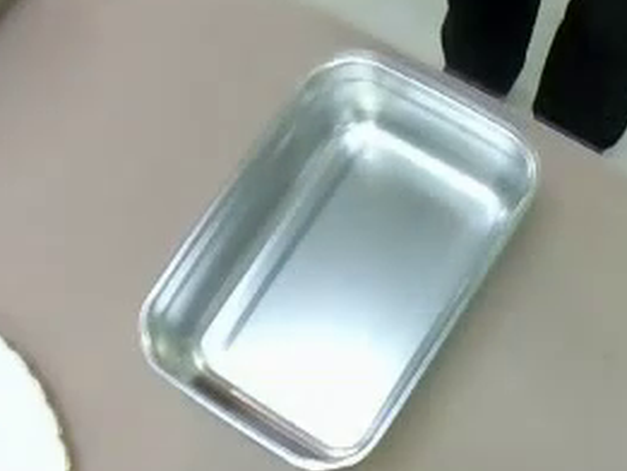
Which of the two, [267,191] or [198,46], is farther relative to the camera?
[198,46]

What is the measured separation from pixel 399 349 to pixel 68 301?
18.6 centimetres

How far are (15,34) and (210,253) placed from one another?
0.23m

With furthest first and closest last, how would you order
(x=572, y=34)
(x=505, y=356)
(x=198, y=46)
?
(x=572, y=34) → (x=198, y=46) → (x=505, y=356)

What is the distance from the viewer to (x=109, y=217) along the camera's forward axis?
483 millimetres

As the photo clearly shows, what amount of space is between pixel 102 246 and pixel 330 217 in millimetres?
130

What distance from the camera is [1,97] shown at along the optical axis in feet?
1.72

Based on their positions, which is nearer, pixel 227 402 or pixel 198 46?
pixel 227 402

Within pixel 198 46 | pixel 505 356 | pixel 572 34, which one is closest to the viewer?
pixel 505 356

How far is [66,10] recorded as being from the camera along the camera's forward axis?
0.54 meters

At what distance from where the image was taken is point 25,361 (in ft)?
1.51

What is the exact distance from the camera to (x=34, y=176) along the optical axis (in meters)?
0.50

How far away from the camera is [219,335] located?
17.46 inches

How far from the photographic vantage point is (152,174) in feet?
1.60

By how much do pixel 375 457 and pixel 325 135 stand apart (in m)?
0.17

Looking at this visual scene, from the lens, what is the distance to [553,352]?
42.0 cm

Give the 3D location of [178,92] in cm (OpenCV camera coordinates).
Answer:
(-8.0, -8.4, 50.1)

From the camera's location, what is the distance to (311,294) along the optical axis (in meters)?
0.45

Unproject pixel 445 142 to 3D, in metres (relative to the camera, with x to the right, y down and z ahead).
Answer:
(0.067, -0.048, 0.439)

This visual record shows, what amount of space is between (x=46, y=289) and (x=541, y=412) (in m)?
0.28

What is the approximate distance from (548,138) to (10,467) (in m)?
0.34

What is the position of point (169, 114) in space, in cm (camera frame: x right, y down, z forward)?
(-8.5, -7.0, 49.8)
